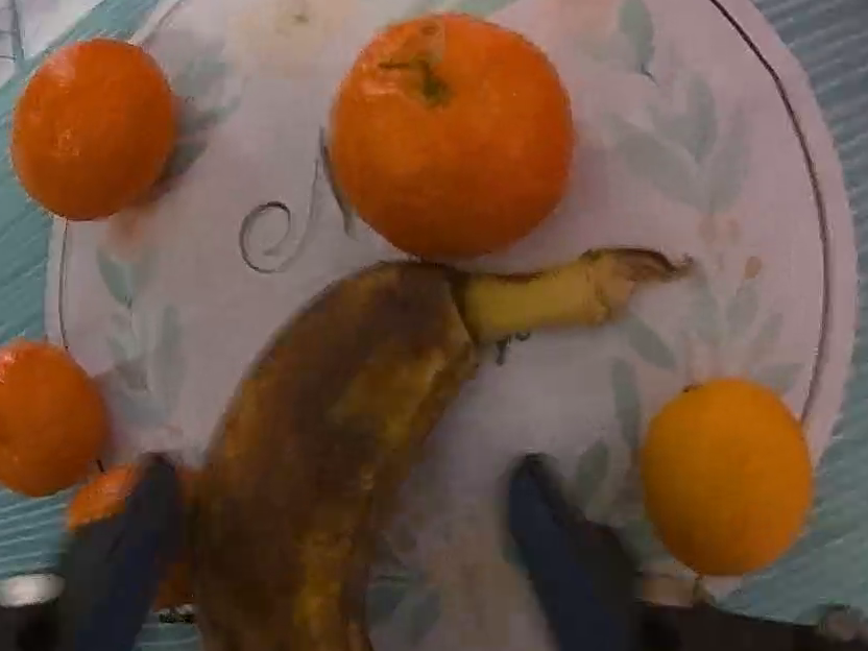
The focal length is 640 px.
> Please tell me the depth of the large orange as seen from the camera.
98 millimeters.
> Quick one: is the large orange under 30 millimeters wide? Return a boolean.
False
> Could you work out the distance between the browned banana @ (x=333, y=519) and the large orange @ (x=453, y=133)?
66 millimeters.
